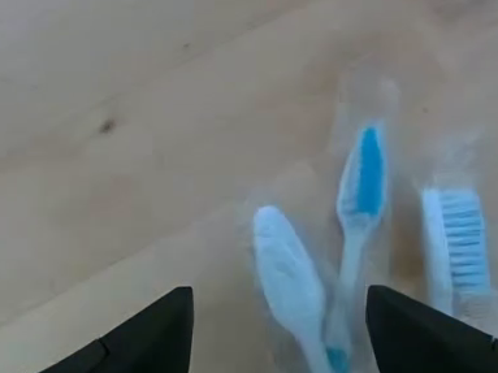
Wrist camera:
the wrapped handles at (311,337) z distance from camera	0.114 m
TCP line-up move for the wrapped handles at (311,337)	Right: 0.010 m / down: 0.012 m
